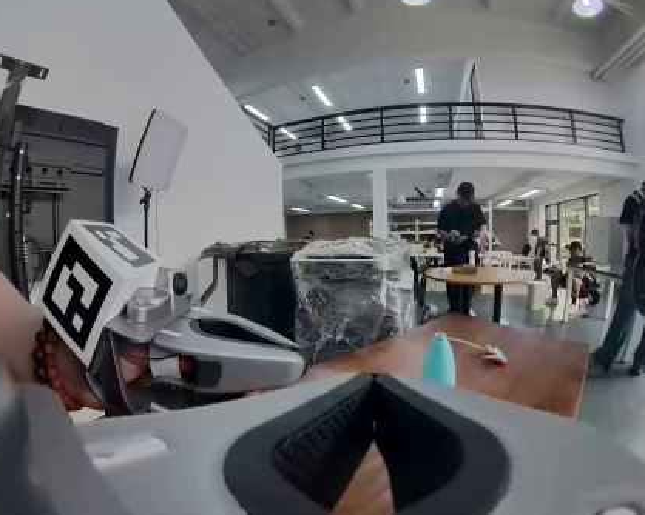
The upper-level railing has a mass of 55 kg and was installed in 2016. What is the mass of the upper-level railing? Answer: The mass of the upper-level railing is 55 kg.
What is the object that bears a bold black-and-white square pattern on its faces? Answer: It is a white cube-shaped marker mounted on a gripper device.
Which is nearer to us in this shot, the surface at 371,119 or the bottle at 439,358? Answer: The bottle at 439,358.
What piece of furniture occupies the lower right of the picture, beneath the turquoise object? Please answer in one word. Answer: Table
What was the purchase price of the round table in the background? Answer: The price of the round table cannot be determined from the photo.
